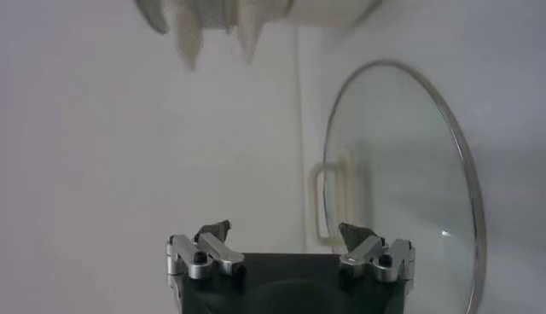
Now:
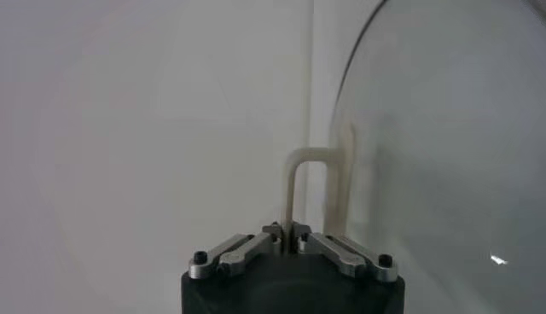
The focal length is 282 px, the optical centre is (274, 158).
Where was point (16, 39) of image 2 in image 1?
[71, 117]
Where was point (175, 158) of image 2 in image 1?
[194, 204]
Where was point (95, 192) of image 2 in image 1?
[122, 240]
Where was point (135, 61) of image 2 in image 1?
[163, 128]
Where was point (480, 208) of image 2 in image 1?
[413, 181]
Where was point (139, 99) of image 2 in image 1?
[165, 157]
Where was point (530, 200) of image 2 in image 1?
[429, 168]
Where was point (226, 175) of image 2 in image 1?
[237, 216]
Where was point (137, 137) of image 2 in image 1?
[163, 188]
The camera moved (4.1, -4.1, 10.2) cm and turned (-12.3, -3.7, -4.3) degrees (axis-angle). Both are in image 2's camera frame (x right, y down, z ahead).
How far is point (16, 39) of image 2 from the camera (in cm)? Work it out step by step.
In image 1: (71, 117)
Lens distortion: small
Corrected for the turn = (71, 117) rotated by (12.3, 3.7, 4.3) degrees = (92, 40)
Parallax in x = 92 − 16 = 76 px
Pixels from centre = 92 − 274 = -182 px
Depth = (focal length × move right − pixels from centre × move ahead) / parallax = (282 × 4.1 − (-182) × 10.2) / 76 = (1156.2 − (-1856.4)) / 76 = 3012.6 / 76 = 39.6 cm
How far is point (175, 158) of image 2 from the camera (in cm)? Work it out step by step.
In image 1: (194, 204)
Lens distortion: small
Corrected for the turn = (194, 204) rotated by (12.3, 3.7, 4.3) degrees = (213, 138)
Parallax in x = 213 − 175 = 38 px
Pixels from centre = 213 − 274 = -61 px
Depth = (focal length × move right − pixels from centre × move ahead) / parallax = (282 × 4.1 − (-61) × 10.2) / 38 = (1156.2 − (-622.2)) / 38 = 1778.4 / 38 = 46.8 cm
